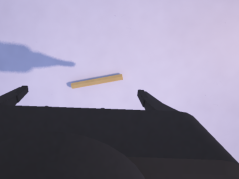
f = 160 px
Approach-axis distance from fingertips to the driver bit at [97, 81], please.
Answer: 6.7 cm.
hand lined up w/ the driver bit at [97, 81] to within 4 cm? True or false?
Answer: True.
